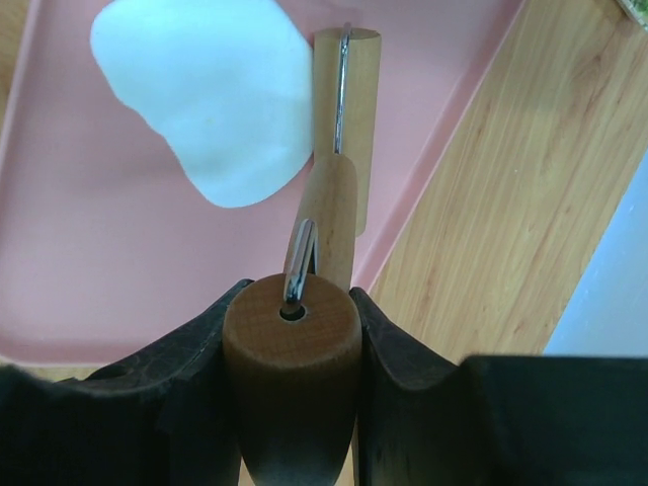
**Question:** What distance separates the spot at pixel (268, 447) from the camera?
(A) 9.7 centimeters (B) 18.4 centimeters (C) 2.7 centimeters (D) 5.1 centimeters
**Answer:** A

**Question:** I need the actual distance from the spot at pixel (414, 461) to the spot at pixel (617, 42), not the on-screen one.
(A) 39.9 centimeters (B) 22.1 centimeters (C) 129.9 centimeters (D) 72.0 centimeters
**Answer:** A

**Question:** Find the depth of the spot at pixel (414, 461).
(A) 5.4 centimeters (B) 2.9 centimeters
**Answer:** A

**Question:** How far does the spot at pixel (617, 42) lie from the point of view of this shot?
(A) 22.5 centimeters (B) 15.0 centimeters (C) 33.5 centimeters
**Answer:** C

